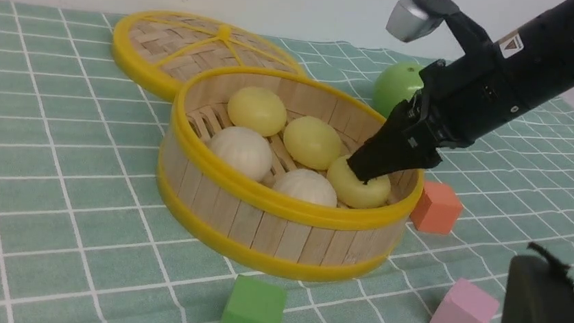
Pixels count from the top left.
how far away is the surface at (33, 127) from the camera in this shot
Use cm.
51.8 centimetres.

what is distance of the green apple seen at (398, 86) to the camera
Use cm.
71.1 centimetres.

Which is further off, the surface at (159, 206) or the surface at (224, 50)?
The surface at (224, 50).

